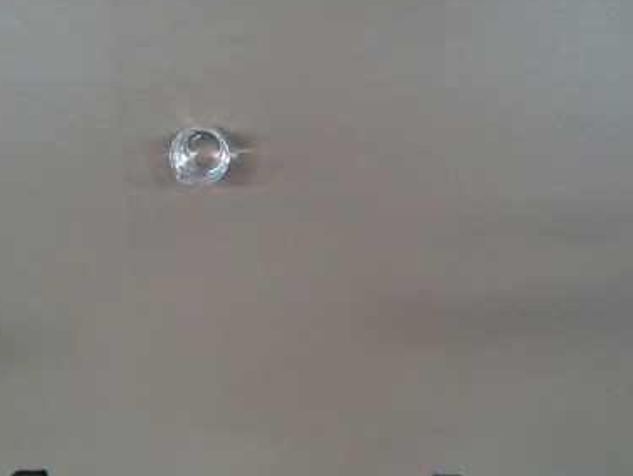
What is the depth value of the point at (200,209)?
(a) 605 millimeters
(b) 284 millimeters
a
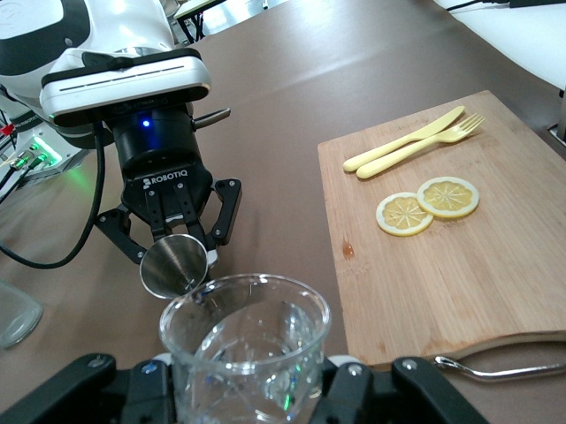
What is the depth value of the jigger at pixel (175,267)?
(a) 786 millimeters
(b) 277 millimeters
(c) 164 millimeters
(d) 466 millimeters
b
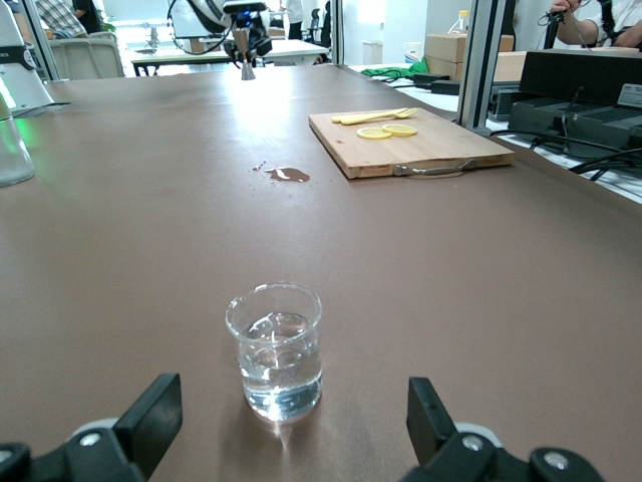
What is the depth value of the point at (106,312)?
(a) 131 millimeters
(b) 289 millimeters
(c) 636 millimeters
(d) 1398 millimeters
b
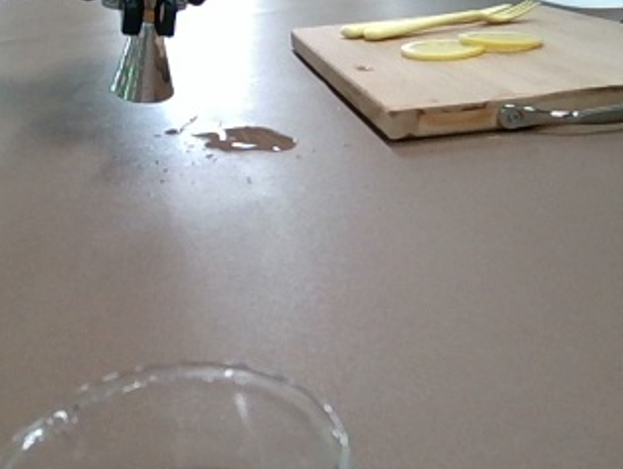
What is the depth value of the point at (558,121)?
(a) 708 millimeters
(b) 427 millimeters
b
